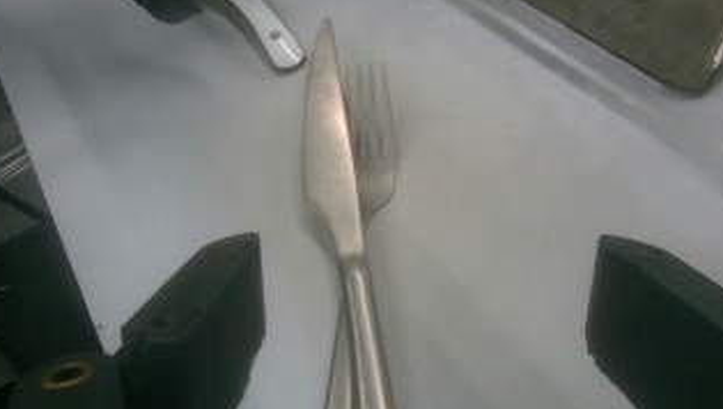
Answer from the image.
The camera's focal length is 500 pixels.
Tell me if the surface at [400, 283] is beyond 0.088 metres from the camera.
Yes.
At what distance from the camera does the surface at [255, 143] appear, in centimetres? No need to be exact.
About 24 centimetres.
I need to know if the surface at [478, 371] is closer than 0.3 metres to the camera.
Yes.
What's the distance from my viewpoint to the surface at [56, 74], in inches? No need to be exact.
About 11 inches.
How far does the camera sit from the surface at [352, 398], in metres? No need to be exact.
About 0.16 metres.
